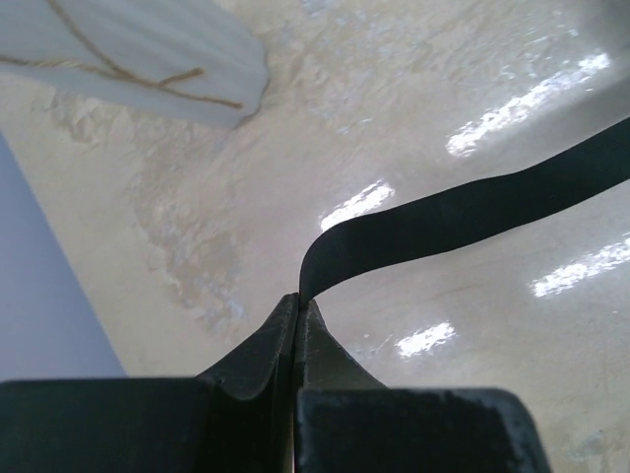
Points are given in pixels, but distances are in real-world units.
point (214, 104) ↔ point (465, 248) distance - 0.19 metres
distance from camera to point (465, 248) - 0.26 metres
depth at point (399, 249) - 0.28 metres
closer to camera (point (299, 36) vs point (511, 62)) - Point (511, 62)
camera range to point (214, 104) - 0.25 metres
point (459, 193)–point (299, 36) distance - 0.17 metres
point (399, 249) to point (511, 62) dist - 0.14 metres
